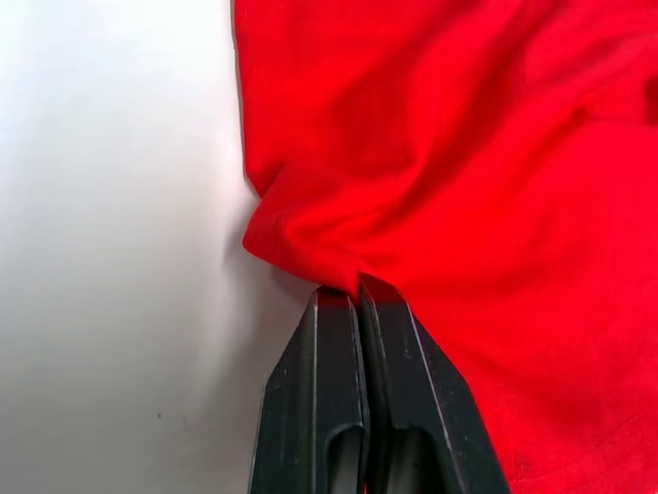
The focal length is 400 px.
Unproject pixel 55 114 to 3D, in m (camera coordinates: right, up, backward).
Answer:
(-0.072, 0.034, -0.103)

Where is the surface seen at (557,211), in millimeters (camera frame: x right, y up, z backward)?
(74, 11, -131)

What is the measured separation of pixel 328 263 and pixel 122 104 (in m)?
0.07

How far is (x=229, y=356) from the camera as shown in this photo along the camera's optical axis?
9.4 cm

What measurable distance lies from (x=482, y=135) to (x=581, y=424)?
0.09m

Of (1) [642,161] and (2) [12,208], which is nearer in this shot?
(2) [12,208]

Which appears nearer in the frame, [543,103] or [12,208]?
[12,208]

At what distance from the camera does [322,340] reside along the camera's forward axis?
0.220 feet

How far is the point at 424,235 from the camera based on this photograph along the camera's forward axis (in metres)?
0.11

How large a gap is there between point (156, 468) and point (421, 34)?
14.3 cm

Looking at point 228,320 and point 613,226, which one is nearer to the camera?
point 228,320

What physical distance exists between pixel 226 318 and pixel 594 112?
149 millimetres

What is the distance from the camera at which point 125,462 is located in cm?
8.3

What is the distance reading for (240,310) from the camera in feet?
0.32

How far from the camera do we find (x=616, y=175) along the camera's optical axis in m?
0.14

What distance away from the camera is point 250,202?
10.8 centimetres

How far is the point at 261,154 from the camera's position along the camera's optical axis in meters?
0.11

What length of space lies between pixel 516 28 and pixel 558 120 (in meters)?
0.04

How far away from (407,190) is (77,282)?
8.4 cm

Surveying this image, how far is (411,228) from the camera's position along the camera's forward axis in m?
0.11

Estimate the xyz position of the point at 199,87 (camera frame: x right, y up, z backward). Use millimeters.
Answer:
(-38, 45, -116)
